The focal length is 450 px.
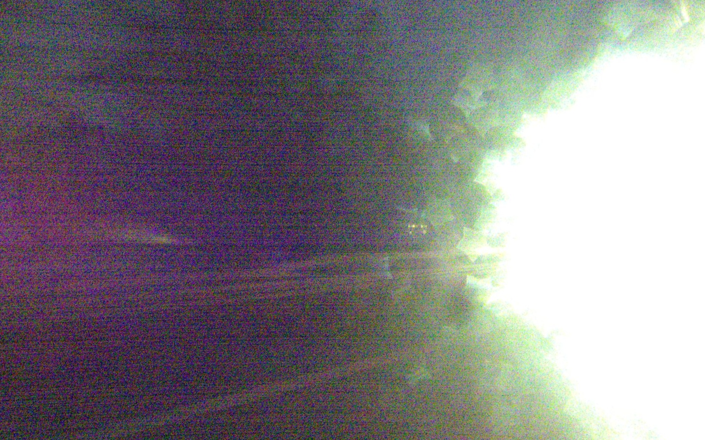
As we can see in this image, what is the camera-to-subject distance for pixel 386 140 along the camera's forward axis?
24.1m

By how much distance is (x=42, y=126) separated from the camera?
8.77 metres

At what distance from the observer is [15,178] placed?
9.23m

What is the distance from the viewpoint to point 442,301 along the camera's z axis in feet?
34.0

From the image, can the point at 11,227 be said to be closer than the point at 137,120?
Yes

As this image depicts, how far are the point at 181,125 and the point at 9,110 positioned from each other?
3.77 m

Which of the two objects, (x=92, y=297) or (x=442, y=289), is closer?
(x=92, y=297)

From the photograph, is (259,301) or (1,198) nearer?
(259,301)

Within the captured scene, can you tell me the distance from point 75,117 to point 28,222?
3.14 metres

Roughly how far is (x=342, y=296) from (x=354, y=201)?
14.3 meters

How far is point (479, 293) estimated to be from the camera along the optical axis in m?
11.7

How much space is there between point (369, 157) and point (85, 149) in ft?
46.4

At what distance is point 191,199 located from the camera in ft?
40.0

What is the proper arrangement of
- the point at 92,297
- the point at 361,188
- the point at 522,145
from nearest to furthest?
the point at 92,297, the point at 361,188, the point at 522,145

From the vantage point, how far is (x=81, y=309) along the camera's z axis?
5.97 meters

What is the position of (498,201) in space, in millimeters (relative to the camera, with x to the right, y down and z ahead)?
(9068, -1122, 28777)

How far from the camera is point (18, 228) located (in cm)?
983

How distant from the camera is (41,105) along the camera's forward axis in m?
8.44

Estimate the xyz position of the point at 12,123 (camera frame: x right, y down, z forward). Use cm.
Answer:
(-757, -208, 973)

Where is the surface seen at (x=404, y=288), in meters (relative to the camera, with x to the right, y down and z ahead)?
(1.21, 1.52, 10.50)

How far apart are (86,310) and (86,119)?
17.6 ft

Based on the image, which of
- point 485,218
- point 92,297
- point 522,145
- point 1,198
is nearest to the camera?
point 92,297

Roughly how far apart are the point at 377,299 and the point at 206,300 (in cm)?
378
